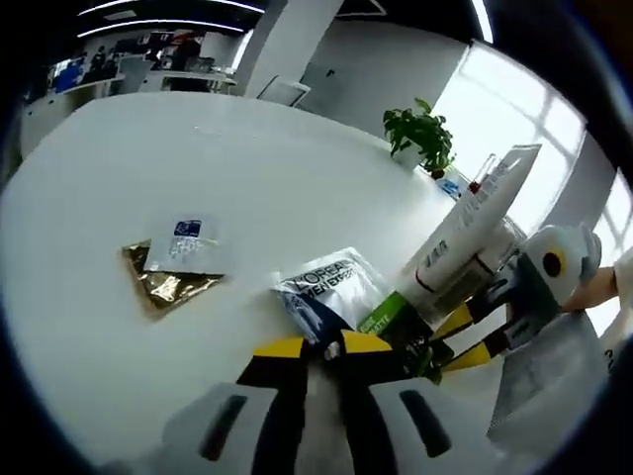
(1) Range to the spot at (383, 292)? (in inches) Tell me briefly.
Solution: Its depth is about 7.2 inches.
(2) Range to the spot at (434, 77)? (in inches) Tell me briefly.
Solution: Its depth is about 65.9 inches.
(3) Range to the spot at (424, 176)? (in inches) Tell me briefly.
Solution: Its depth is about 38.4 inches.
(4) Range to the spot at (431, 148)? (in inches) Tell me briefly.
Solution: Its depth is about 29.7 inches.
